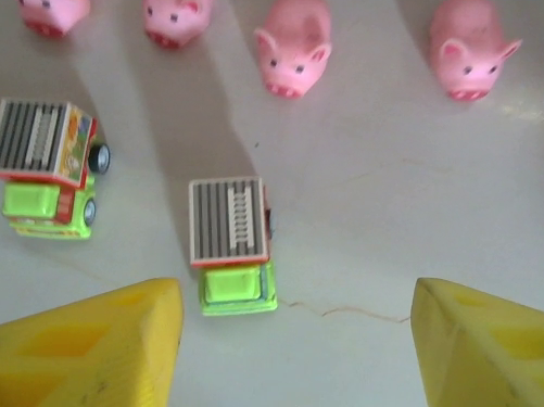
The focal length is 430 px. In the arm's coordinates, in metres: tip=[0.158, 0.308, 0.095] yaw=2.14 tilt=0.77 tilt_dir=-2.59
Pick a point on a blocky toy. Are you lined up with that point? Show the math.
Blocky toy: pixel (50, 151)
Where the gripper would land if lowered vertically: (294, 291)
Gap right in the picture ≈ -0.088 m
Gap up in the picture ≈ 0.048 m
Picture right, in the arm's axes = (cos(yaw), sin(yaw)) = (cos(2.14), sin(2.14)) = (-0.539, 0.842)
Picture up, in the arm's axes = (-sin(yaw), cos(yaw)) = (-0.842, -0.539)
Move = gap right × picture right + gap up × picture up = -0.088 × (-0.539, 0.842) + 0.048 × (-0.842, -0.539) = (0.007, -0.100) m
New position = tip + move = (0.158, 0.308) + (0.007, -0.100) = (0.165, 0.208) m
Length of the move = √(0.007² + (-0.100)²) = 0.100 m
Lined up (within 0.02 m)? 0.100 ≥ 0.02, so no
